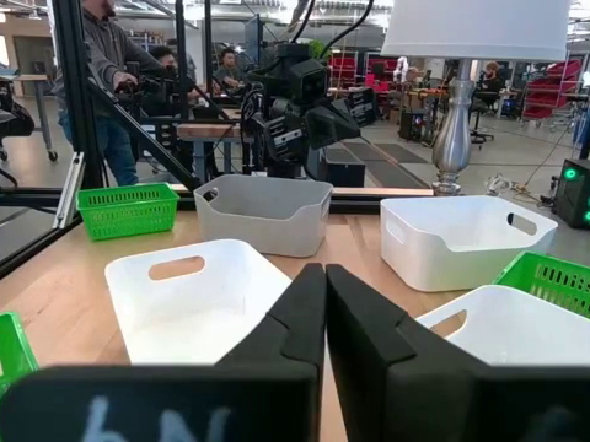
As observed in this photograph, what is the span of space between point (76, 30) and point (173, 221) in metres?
0.354

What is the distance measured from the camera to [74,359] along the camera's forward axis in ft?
1.198

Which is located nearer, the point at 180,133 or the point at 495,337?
the point at 495,337

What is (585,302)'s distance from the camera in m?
0.406

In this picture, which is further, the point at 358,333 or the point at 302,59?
the point at 302,59

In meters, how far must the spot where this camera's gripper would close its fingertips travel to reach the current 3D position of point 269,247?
0.476

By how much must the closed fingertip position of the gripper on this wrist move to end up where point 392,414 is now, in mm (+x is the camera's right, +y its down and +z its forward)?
(5, 10, -51)

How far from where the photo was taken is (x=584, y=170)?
3001 millimetres

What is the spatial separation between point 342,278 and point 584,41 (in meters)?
4.958

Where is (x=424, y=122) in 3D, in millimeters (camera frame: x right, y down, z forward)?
(1333, -1018, 4089)

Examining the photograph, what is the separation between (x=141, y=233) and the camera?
648 mm

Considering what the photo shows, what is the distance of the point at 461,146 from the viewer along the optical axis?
25.76 inches

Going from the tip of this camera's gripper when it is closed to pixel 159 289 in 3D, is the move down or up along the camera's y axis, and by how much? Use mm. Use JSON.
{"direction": "down", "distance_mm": 53}

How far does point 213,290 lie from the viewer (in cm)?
43.9

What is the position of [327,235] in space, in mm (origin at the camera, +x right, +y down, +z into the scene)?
(54, 24, 669)

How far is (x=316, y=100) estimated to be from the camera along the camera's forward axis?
1.959ft

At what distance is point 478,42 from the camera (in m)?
0.492

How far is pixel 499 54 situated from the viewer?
49.4 centimetres

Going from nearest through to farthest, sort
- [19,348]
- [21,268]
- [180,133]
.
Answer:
[19,348] → [21,268] → [180,133]

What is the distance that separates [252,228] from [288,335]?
513 mm

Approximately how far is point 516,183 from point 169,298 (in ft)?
12.291

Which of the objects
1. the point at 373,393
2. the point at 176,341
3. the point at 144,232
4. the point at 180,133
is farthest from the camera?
the point at 180,133

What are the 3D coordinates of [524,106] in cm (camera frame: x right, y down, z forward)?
(250.5, -125.6, 432.8)

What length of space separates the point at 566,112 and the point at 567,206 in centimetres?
148.8

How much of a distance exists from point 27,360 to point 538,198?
392.6 centimetres

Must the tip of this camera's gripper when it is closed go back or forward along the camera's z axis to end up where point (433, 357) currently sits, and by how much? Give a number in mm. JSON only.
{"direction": "back", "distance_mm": 50}

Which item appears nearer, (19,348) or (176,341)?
(19,348)
